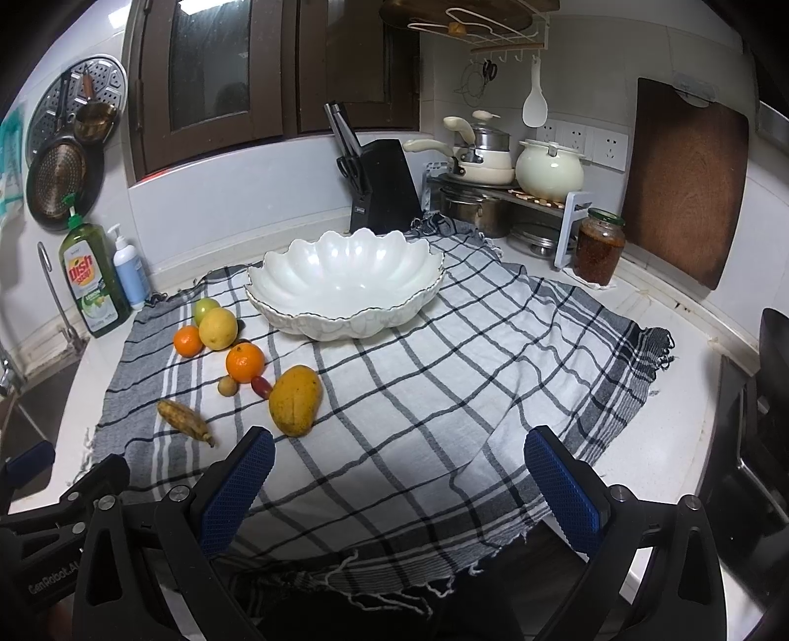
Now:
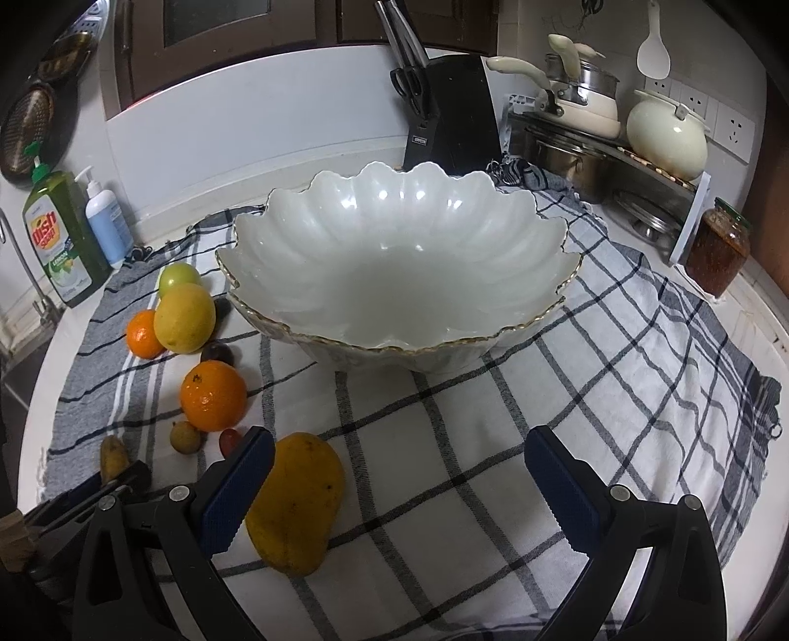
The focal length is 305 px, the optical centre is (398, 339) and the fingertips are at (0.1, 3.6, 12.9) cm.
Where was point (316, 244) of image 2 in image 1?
[296, 287]
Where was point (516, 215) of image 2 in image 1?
[418, 256]
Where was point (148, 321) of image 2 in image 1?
[192, 330]
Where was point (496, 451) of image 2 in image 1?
[402, 374]
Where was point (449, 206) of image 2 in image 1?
[378, 256]
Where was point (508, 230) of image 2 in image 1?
[413, 266]
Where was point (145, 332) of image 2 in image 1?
[190, 337]
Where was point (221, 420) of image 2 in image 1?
[252, 371]
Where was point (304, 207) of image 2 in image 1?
[286, 263]
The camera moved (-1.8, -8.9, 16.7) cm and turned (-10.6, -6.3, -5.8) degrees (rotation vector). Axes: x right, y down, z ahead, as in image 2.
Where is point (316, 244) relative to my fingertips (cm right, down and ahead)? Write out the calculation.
Same point in image 1: (296, 287)
Lens distortion: small
Without the rotation = (296, 287) rotated by (10.6, 6.3, 5.8) degrees = (337, 220)
Disparity in y = 220 - 244 = -24 px
Pixels from centre = 220 - 339 = -119 px
Depth = (focal length × move down - pixels from centre × move ahead) / disparity = (305 × (-8.9) - (-119) × 16.7) / (-24) = (-2714.5 - (-1987.3)) / (-24) = -727.2 / (-24) = 30.3 cm
Right of the camera ≈ -8.7 cm
Down from the camera ≈ -10.1 cm
Offset = (right, down, depth) - fingertips = (-8.7, -10.1, 30.3) - (0.1, 3.6, 12.9) = (-8.8, -13.7, 17.4) cm
Between the fingers? no
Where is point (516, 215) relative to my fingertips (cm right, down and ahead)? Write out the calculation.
Same point in image 1: (418, 256)
Lens distortion: too large to triangulate
Depth ≈ 26.9 cm
Right of the camera ≈ 11.7 cm
Down from the camera ≈ -12.3 cm
Offset = (right, down, depth) - fingertips = (11.7, -12.3, 26.9) - (0.1, 3.6, 12.9) = (11.6, -15.9, 14.0) cm
Between the fingers? no
